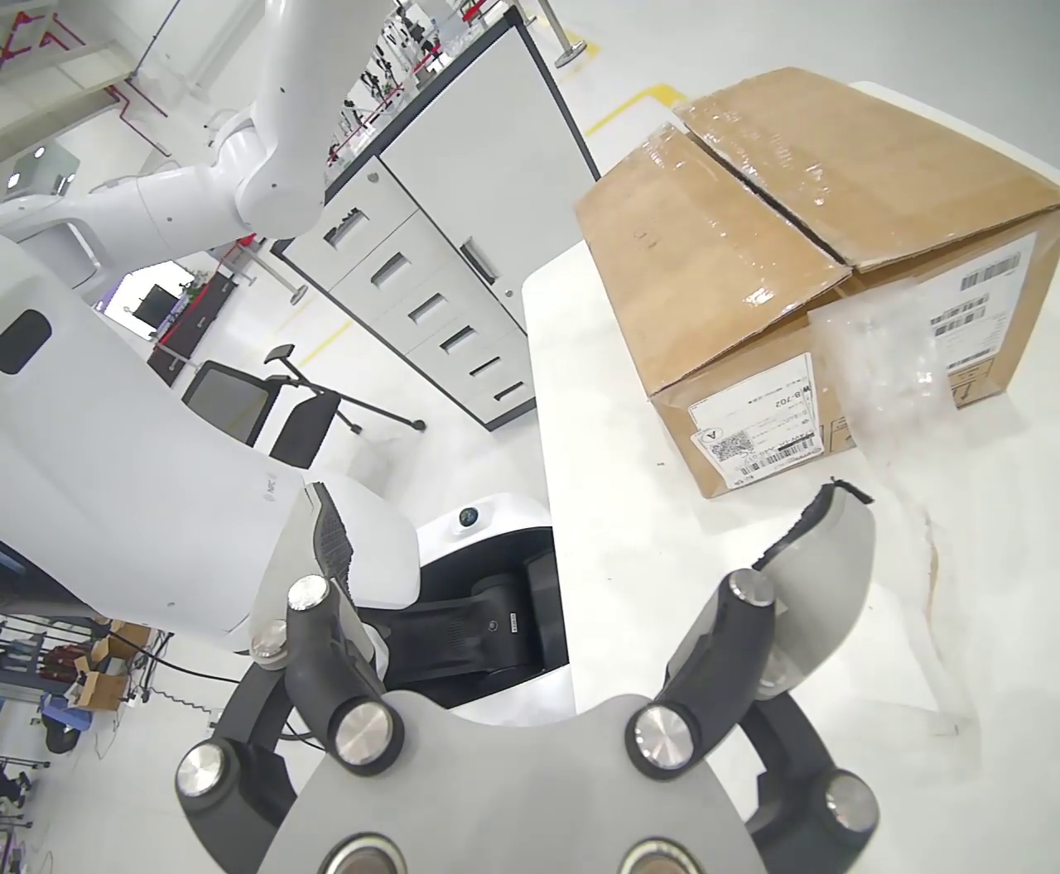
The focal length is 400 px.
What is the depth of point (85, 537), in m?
0.292
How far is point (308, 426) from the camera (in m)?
1.352
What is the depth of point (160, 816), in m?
1.579
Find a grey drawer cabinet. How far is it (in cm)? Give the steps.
Position in the image: (439, 272)
Opposite edges: (386, 344), (579, 136)
Apparent span = √((579 - 386)² + (344 - 136)²) = 284 px
Actual span ≈ 68.5 cm
Distance from the camera = focal length × actual span / apparent span = 400 × 68.5 / 284 = 96.5 cm
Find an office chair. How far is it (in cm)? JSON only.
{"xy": [307, 429], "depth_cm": 135.2}
